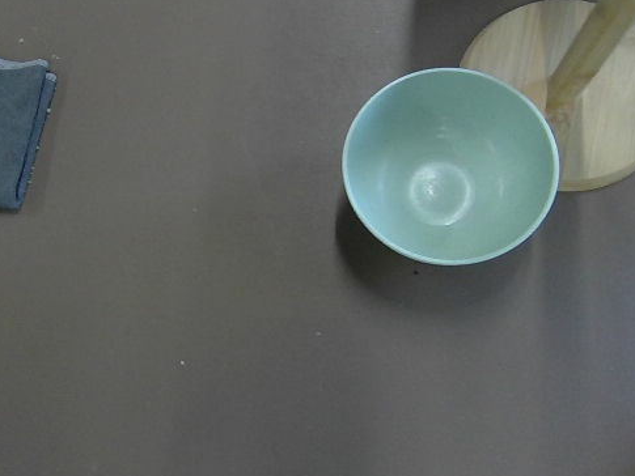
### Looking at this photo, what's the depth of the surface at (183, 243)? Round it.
45 cm.

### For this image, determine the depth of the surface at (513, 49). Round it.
46 cm.

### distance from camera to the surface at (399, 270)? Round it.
43 cm.

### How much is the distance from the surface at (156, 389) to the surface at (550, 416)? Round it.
27 cm.

